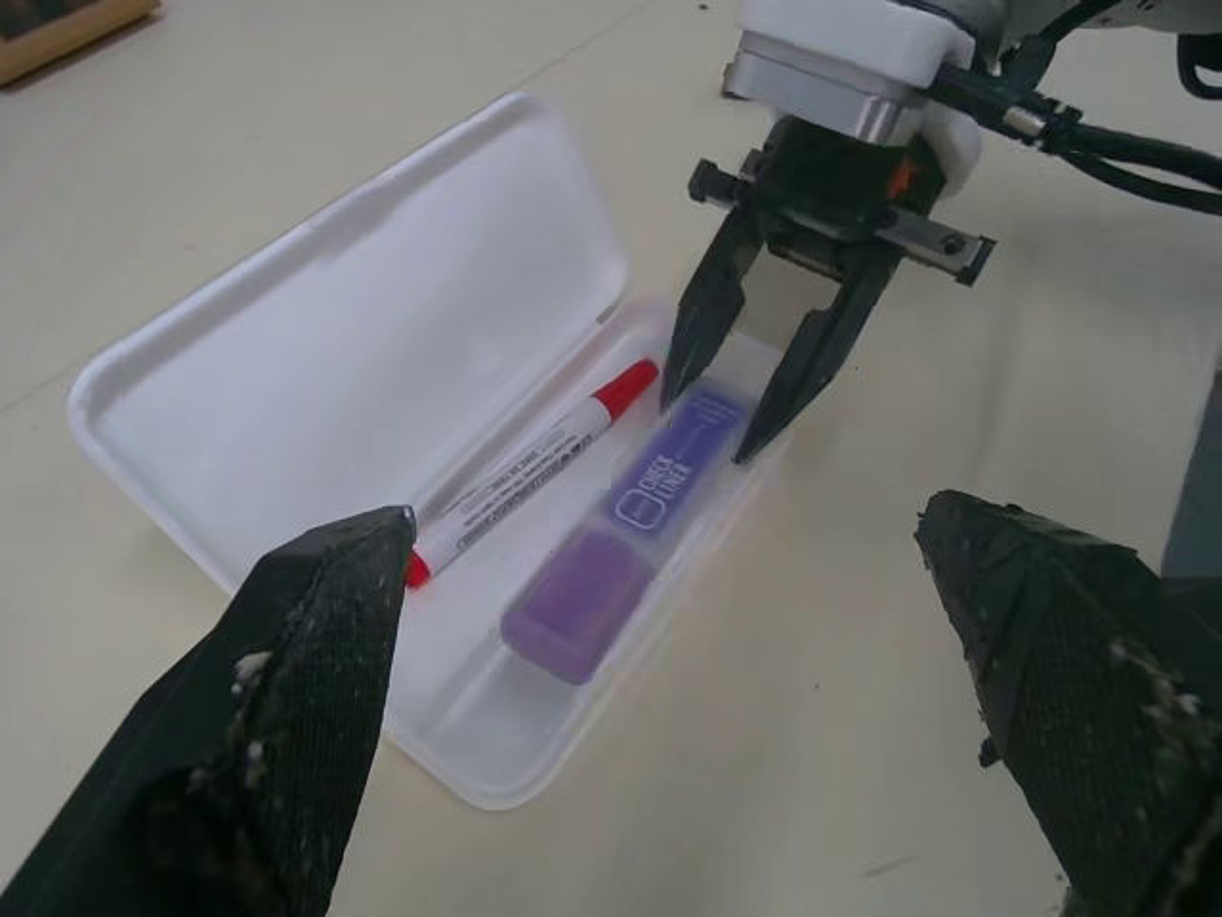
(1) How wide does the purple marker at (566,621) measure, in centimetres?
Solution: ~2.8 centimetres
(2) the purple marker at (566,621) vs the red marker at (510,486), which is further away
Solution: the red marker
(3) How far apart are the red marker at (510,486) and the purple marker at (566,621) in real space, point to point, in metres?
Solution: ~0.069 metres
